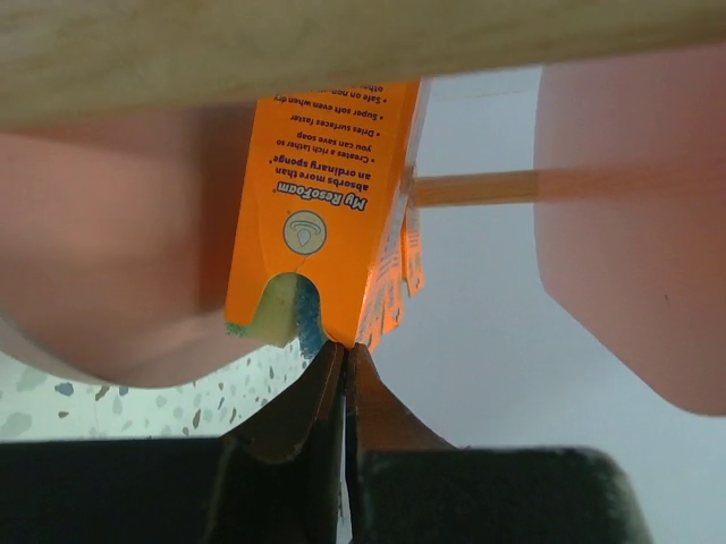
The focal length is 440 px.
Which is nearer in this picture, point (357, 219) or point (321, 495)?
point (321, 495)

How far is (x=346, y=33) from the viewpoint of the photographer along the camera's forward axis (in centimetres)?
6.3

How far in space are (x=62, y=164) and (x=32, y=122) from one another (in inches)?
0.85

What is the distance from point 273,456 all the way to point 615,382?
33.14 inches

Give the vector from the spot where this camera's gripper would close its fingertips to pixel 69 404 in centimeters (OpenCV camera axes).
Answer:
(-21.3, 7.0, 17.3)

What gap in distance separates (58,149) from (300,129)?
6.0 cm

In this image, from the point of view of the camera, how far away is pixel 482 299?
2.625ft

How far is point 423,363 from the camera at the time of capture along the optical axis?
0.84 m

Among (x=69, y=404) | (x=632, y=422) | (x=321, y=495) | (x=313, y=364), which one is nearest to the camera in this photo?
(x=321, y=495)

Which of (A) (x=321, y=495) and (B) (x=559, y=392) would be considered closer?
(A) (x=321, y=495)

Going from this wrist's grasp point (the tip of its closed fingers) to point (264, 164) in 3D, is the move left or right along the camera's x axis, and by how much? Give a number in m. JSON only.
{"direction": "left", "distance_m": 0.023}

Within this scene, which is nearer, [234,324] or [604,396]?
[234,324]

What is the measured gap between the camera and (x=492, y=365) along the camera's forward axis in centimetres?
80.9

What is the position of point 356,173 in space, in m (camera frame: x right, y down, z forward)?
(-0.004, -0.030, 0.129)

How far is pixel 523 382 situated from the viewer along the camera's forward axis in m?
0.80

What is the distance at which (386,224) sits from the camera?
5.19 inches

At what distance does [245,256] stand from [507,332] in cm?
72.7

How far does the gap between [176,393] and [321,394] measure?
0.40 m

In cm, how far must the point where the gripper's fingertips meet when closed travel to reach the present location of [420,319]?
69.0

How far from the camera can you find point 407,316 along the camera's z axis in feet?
2.73

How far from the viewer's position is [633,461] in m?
0.77

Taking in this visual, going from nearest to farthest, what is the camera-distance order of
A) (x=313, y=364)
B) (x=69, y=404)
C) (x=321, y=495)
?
(x=321, y=495)
(x=313, y=364)
(x=69, y=404)

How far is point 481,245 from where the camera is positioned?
0.79 meters

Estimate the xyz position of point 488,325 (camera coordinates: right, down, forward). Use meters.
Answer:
(0.214, 0.091, 0.803)

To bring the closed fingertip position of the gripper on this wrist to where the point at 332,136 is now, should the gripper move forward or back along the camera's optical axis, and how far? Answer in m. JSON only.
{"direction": "back", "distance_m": 0.020}

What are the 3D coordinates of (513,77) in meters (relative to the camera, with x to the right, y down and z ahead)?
(0.228, -0.317, 0.701)
